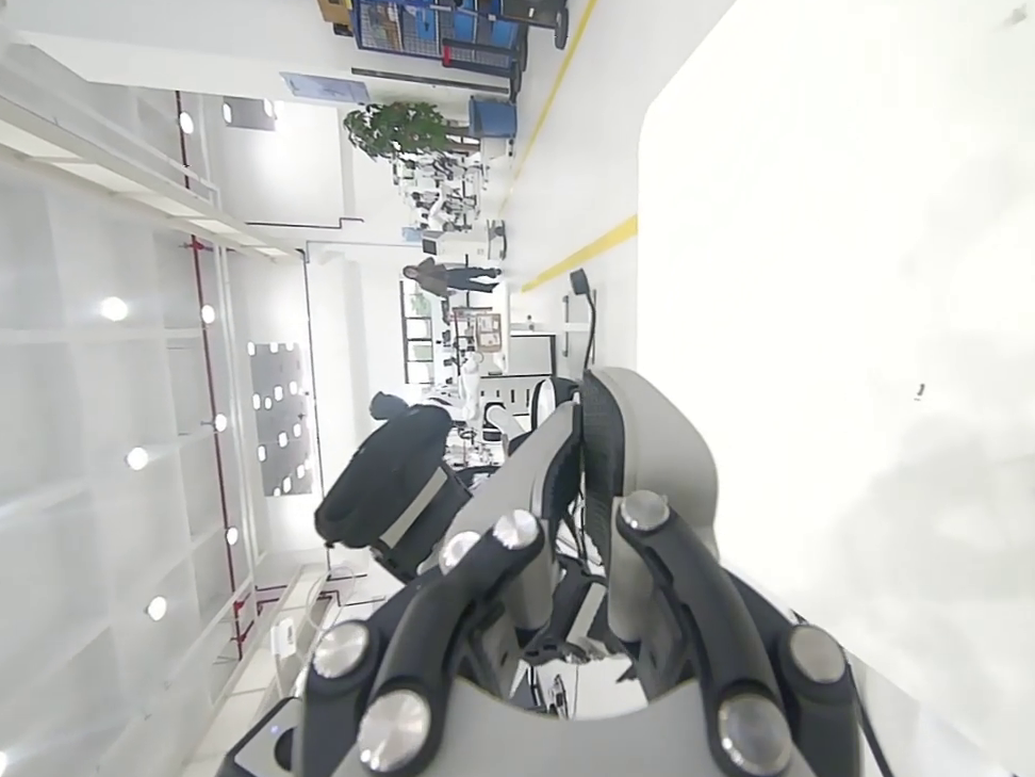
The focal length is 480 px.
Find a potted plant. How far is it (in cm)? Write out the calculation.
Pixel: (377, 128)
Endpoints: (348, 135), (447, 123)
Apparent size = √((447 - 348)² + (135 - 123)²) = 100 px
Actual size ≈ 103.0 cm
Distance = focal length · actual size / apparent size = 480 · 103.0 / 100 = 494.4 cm
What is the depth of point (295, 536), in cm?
682.8
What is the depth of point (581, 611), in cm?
21.6
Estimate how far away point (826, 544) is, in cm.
39.2
